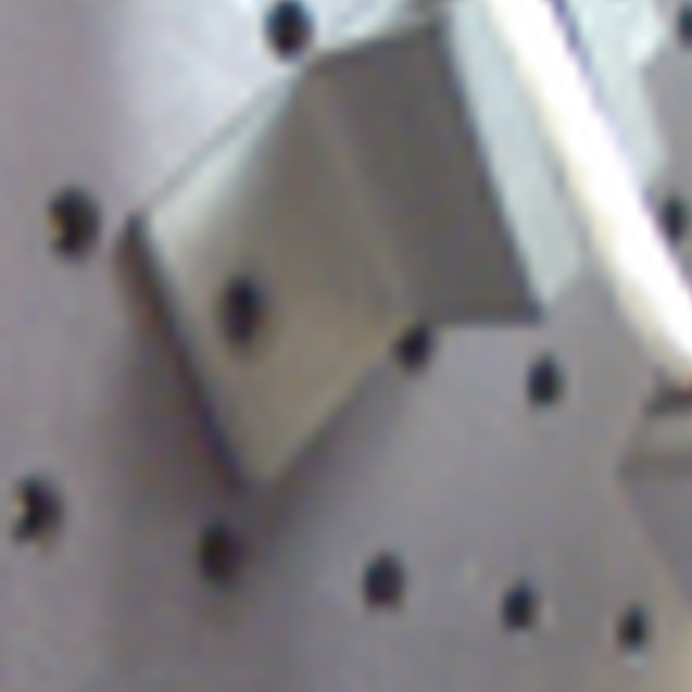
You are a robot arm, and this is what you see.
**Question:** What depth does the camera see pixel x=484, y=106 at?
**Answer:** 14.5 centimetres

**Question:** Of pixel x=270, y=270 and pixel x=496, y=358, which one is farther from the camera?
**Answer:** Pixel x=496, y=358

**Question:** I wonder if pixel x=408, y=421 is further away from the camera than pixel x=484, y=195. Return a boolean.
**Answer:** True

**Question:** What's the z-distance of pixel x=283, y=610 from the camera?
**Answer:** 16.4 centimetres

